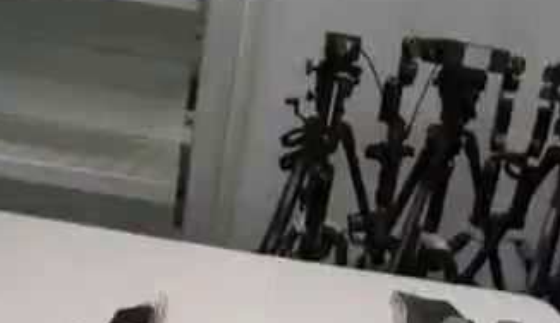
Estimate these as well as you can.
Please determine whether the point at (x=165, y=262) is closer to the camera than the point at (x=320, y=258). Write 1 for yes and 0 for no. 1
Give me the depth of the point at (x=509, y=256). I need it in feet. The point at (x=509, y=256) sits about 4.7 ft away.
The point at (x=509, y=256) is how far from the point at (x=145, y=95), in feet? 3.3 ft or so.
